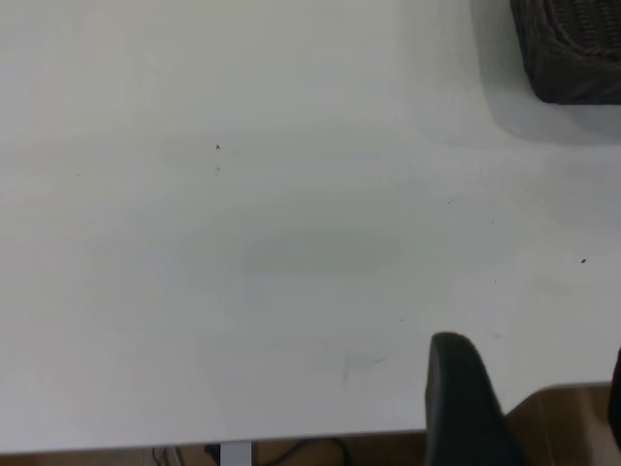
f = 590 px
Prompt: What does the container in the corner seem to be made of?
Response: Woven wicker or plastic

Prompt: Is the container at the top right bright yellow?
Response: No

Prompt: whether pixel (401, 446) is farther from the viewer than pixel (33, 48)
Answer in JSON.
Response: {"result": false}

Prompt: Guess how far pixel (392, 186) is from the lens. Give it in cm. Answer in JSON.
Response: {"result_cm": 47.8}

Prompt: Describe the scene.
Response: A pale, mostly bare surface with a few small dark marks fills most of the view. A dark woven-looking container is partly visible at the top right, and dark gripper fingers show at the lower right. Past the surface's near edge there is a brown area with a cable.

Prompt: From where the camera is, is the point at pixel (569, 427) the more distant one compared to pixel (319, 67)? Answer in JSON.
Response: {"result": false}

